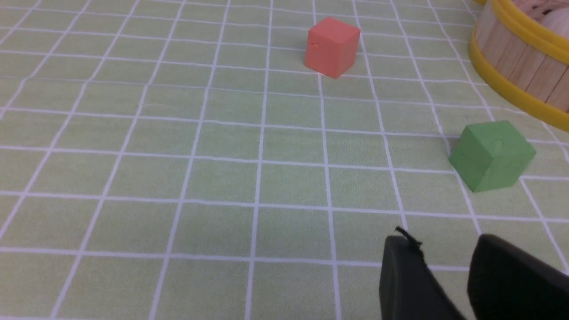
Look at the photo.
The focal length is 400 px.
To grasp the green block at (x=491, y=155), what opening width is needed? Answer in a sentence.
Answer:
The estimated width of the green block at (x=491, y=155) is 5.0 cm.
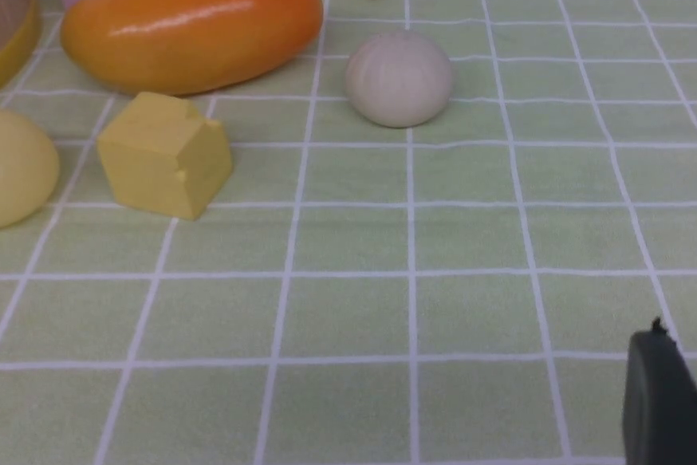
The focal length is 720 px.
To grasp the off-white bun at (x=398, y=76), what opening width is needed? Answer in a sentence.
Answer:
The estimated width of the off-white bun at (x=398, y=76) is 5.1 cm.
